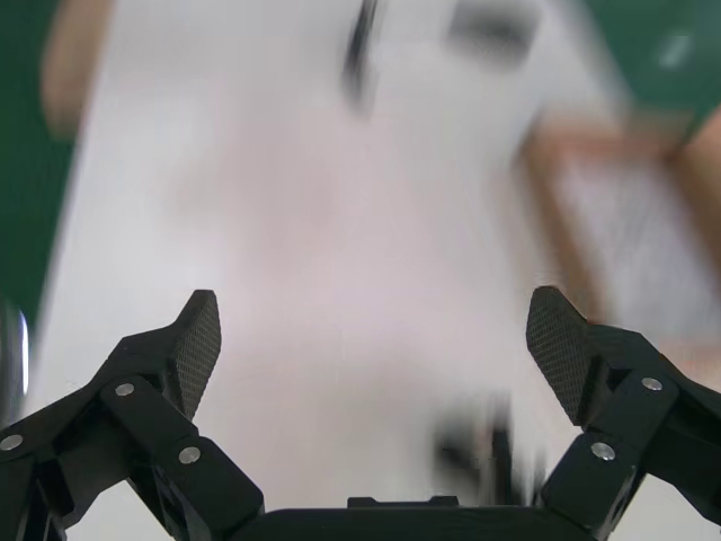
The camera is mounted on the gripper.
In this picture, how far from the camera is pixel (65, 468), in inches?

3.5 inches

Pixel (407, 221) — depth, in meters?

0.414 meters

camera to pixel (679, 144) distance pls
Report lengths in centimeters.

51.1 centimeters

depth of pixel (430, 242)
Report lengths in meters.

0.409 meters

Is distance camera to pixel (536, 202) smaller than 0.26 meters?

no

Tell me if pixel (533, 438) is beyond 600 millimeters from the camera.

no

